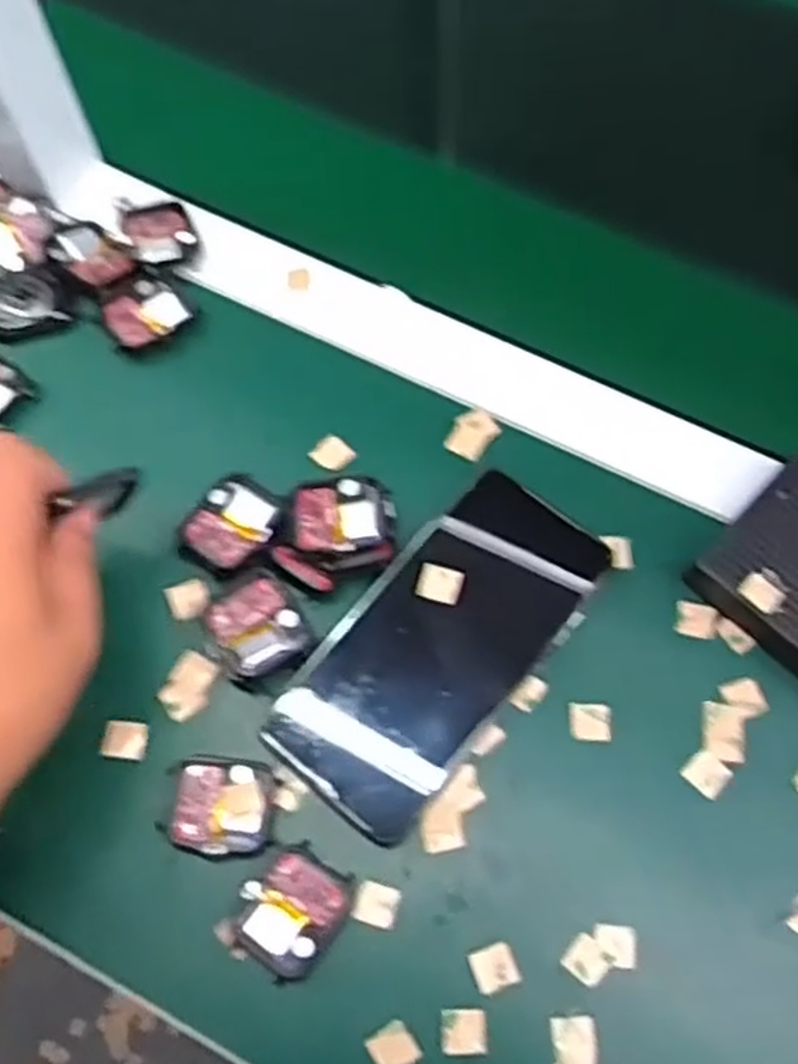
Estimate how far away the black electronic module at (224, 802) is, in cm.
39.7
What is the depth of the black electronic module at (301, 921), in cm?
38.4
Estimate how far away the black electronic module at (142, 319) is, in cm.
49.0
